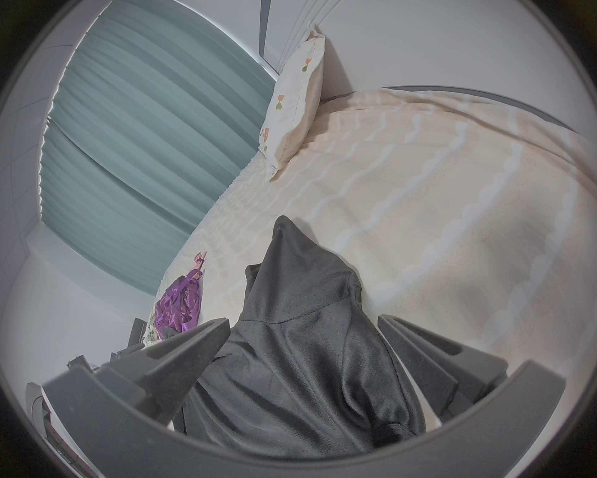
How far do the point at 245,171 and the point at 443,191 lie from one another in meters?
0.93

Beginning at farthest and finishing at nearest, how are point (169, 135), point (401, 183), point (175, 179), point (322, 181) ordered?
point (175, 179) → point (169, 135) → point (322, 181) → point (401, 183)

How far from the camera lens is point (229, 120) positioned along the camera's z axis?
1065 mm

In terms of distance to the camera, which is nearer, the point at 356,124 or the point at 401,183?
the point at 401,183

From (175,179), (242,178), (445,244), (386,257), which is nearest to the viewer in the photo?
(445,244)

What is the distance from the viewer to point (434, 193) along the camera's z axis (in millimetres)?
131

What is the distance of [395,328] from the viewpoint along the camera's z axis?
70 millimetres

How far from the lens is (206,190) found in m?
1.37

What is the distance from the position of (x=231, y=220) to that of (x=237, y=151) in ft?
3.38

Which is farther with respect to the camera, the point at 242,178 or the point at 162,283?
the point at 162,283

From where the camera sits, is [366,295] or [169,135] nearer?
[366,295]

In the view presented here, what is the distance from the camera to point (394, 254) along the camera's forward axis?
0.14 meters

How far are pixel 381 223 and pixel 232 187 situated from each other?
900 millimetres

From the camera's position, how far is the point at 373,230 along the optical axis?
16.2 centimetres

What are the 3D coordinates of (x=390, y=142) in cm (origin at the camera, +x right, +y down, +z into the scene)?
(14.4, -15.1, 21.0)

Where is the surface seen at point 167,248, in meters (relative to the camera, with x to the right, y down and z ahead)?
(-1.553, 0.109, 1.614)

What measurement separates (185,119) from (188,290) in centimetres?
134.7

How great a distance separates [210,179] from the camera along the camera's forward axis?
131.5 centimetres

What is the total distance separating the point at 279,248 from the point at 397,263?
14.7cm

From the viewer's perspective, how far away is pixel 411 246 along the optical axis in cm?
12.7

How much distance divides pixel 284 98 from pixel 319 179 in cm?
29.1

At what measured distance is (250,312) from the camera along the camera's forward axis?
0.666 feet

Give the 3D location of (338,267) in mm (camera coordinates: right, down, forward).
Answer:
(40, 29, 159)
